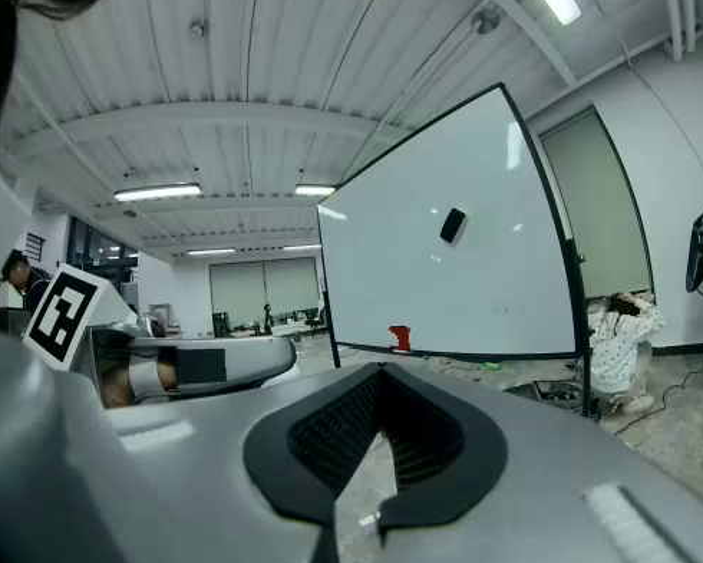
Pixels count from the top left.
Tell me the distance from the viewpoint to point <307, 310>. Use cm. 443.4 cm
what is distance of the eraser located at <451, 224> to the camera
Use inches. 24.1 in
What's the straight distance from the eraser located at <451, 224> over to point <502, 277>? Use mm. 227 mm
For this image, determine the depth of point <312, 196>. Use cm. 343.1 cm
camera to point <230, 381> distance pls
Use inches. 4.8 in
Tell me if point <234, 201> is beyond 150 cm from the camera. Yes
